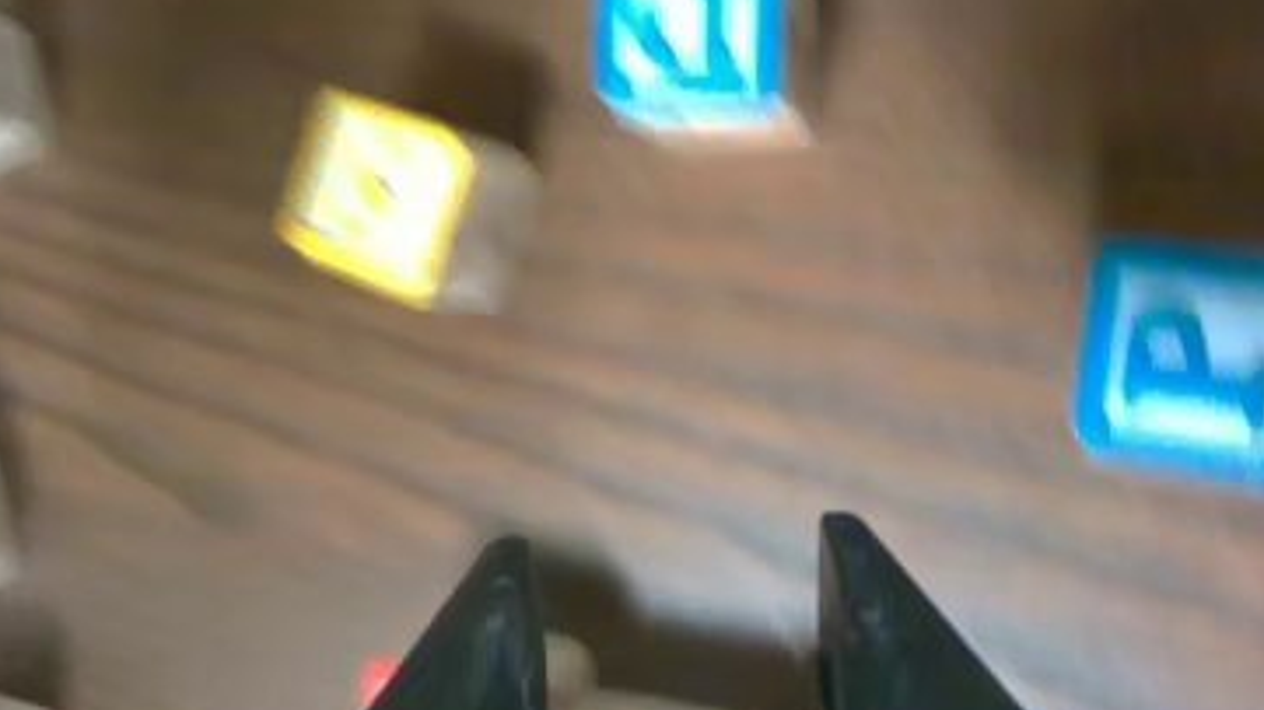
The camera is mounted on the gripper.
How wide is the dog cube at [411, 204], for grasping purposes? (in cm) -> 3.1
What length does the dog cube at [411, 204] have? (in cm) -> 4.5
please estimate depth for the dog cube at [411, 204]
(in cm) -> 20.2
